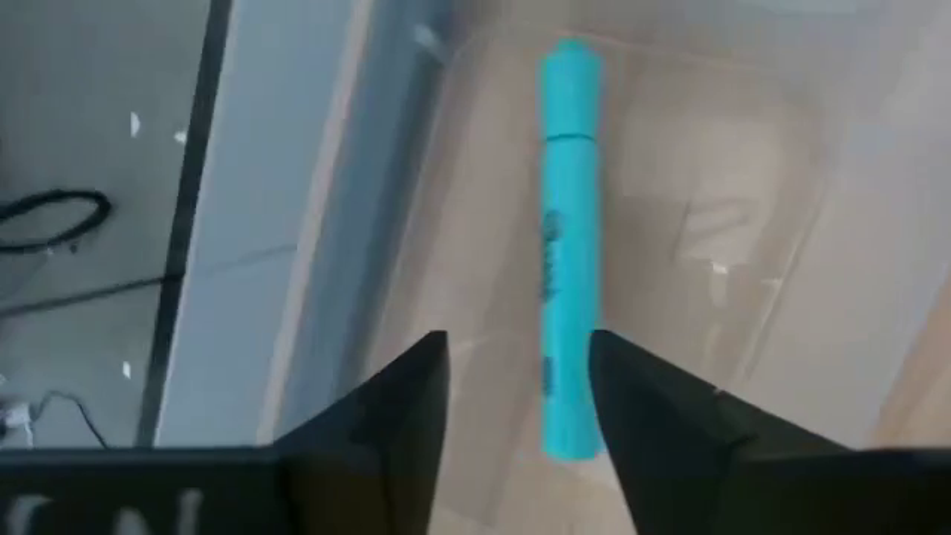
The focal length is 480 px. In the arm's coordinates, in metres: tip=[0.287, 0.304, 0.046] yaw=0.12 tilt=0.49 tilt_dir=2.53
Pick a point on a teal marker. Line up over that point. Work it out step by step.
Teal marker: at (565, 254)
Going straight down, the gripper lands at: (539, 345)
Offset right in the picture ≈ 0.006 m
Offset up in the picture ≈ 0.023 m
Picture right, in the arm's axes = (cos(yaw), sin(yaw)) = (cos(0.12), sin(0.12)) = (0.993, 0.120)
Picture up, in the arm's axes = (-sin(yaw), cos(yaw)) = (-0.120, 0.993)
Move = offset right × picture right + offset up × picture up = 0.006 × (0.993, 0.120) + 0.023 × (-0.120, 0.993) = (0.003, 0.024) m
New position = tip + move = (0.287, 0.304) + (0.003, 0.024) = (0.290, 0.328) m
Length of the move = √(0.003² + 0.024²) = 0.024 m
Lined up to begin with (within 0.02 m)? 0.024 ≥ 0.02, so no
